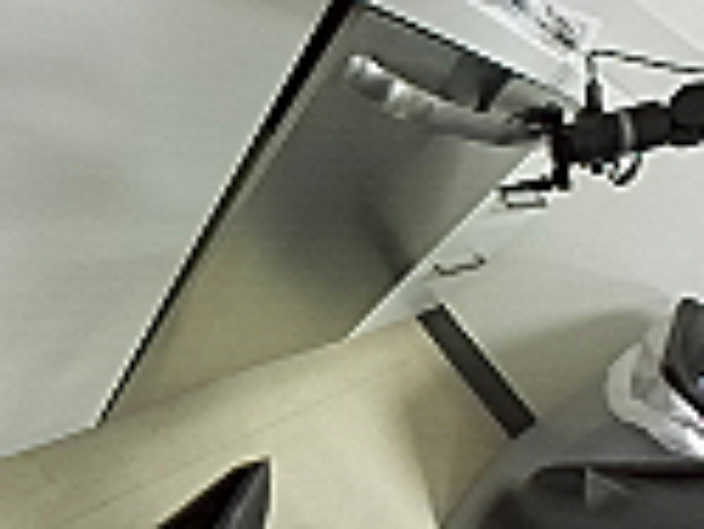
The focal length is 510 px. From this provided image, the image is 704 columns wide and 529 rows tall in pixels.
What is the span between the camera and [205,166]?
48.4cm

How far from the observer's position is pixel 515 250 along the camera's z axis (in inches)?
59.14

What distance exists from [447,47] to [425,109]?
69mm

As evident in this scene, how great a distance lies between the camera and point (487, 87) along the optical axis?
648 millimetres

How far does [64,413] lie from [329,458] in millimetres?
599

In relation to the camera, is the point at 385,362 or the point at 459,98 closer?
the point at 459,98

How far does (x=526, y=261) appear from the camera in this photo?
148.9cm

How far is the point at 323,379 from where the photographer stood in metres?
1.313

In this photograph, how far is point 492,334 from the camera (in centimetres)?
158.6

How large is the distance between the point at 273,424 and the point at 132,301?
0.618m

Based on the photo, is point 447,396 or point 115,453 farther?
point 447,396

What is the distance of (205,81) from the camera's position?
40.8 centimetres

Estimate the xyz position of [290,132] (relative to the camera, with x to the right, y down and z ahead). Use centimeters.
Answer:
(-6.1, -13.1, 50.5)

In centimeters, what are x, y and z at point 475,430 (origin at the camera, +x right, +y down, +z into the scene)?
(36.6, 49.2, 151.8)

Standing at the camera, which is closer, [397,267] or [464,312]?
[397,267]

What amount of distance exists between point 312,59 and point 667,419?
2.536ft

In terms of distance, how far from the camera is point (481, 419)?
5.165ft

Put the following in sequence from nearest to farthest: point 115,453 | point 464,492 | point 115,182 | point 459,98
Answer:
point 115,182 < point 459,98 < point 115,453 < point 464,492

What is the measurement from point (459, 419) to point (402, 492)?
1.219 feet

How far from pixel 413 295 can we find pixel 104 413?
0.827 m

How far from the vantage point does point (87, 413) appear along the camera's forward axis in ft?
2.546

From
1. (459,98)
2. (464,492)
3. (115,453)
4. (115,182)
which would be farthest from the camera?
(464,492)

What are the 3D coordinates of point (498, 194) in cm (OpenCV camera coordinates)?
(31.5, -15.2, 110.8)
